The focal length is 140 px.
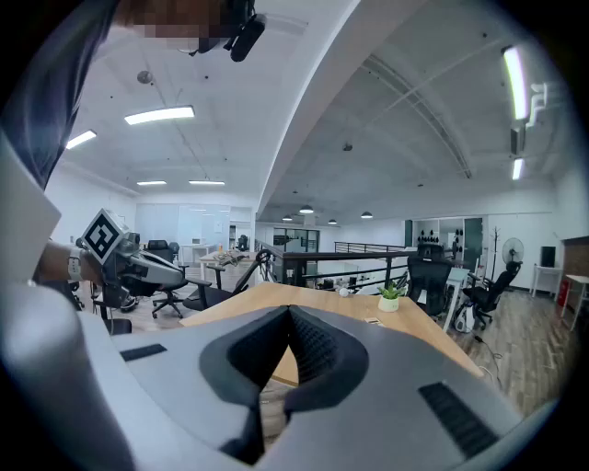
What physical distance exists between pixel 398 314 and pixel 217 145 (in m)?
4.438

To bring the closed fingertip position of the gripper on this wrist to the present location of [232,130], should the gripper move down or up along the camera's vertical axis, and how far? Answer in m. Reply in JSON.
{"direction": "up", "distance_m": 2.421}

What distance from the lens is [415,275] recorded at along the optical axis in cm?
127.6

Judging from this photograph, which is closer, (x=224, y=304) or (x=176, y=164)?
(x=224, y=304)

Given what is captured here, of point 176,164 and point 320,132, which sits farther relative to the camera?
point 176,164

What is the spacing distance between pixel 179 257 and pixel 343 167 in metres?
6.201

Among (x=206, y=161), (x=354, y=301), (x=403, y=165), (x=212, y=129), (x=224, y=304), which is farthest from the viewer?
(x=206, y=161)

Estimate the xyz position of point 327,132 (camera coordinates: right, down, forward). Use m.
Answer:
(0.750, -2.262, 2.523)

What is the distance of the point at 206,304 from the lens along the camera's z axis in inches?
43.22

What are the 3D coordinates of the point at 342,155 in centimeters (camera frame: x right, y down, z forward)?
(134.4, -219.1, 326.6)

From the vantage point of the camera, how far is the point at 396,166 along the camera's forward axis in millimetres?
3274

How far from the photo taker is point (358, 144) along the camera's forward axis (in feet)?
9.141

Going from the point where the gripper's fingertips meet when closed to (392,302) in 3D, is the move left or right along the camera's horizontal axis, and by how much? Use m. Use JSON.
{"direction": "right", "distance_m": 0.578}

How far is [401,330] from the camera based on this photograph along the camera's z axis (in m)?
0.469

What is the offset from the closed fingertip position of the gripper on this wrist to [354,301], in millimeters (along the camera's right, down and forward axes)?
(422, 372, 724)

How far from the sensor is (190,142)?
262.6 cm

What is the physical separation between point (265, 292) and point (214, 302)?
74.6 centimetres

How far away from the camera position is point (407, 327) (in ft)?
1.576

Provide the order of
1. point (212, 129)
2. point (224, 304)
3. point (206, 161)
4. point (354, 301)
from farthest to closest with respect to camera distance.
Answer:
point (206, 161), point (212, 129), point (354, 301), point (224, 304)

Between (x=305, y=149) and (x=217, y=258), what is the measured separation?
319.1 cm

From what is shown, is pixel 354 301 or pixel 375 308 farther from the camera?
pixel 354 301

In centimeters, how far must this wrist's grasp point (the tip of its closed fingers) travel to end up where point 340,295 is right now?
97.1

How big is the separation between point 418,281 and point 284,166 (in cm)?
220.3

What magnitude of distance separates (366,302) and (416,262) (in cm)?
102.7

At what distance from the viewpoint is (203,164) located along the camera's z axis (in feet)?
12.079

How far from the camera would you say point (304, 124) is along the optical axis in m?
0.988

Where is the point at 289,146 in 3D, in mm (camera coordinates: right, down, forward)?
(-30, -957, 1318)
